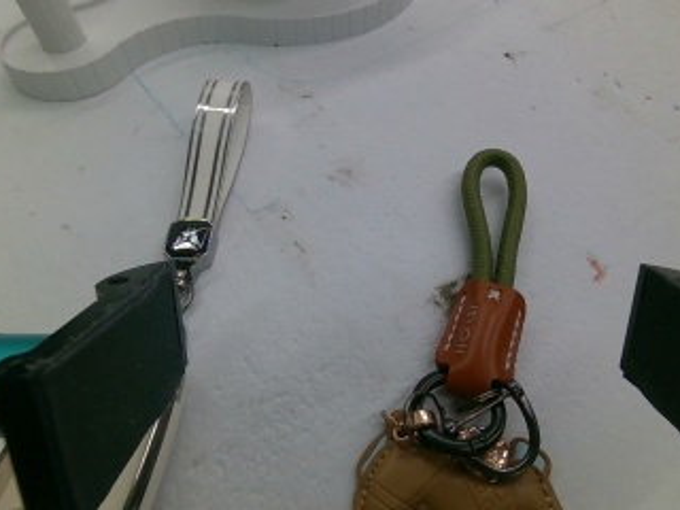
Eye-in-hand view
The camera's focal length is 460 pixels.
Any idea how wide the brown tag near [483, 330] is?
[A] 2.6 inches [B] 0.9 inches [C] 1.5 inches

B

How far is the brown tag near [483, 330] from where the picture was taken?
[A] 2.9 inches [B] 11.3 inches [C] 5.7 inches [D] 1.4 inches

C

